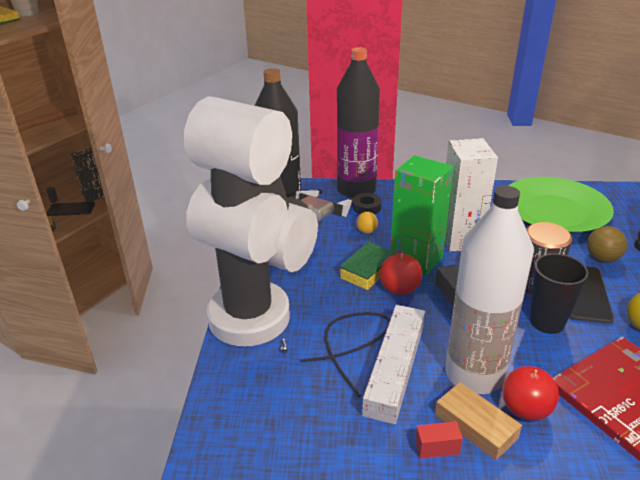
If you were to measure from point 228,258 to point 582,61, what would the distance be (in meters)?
2.877

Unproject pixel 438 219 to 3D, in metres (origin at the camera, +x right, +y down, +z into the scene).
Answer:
(0.206, -0.036, 1.060)

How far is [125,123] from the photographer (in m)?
3.506

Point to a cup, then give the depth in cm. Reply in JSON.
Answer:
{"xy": [554, 294], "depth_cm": 92.0}

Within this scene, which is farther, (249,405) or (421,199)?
(421,199)

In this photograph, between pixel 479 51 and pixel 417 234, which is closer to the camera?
pixel 417 234

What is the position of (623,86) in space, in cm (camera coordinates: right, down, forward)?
(155.2, -78.5, 311.3)

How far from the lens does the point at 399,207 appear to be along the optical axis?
3.480 feet

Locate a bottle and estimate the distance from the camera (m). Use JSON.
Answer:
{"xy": [489, 295], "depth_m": 0.774}

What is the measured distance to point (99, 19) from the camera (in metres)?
3.286

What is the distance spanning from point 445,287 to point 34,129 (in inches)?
57.92

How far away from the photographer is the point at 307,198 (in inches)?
43.51

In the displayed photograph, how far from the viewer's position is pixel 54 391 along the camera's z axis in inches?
73.42

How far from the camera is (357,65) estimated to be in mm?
1193

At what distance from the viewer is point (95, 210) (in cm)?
210.5

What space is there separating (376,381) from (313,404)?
0.097 metres

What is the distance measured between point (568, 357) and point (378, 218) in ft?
1.565

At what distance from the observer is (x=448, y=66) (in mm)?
3588

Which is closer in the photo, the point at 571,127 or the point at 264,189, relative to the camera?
the point at 264,189
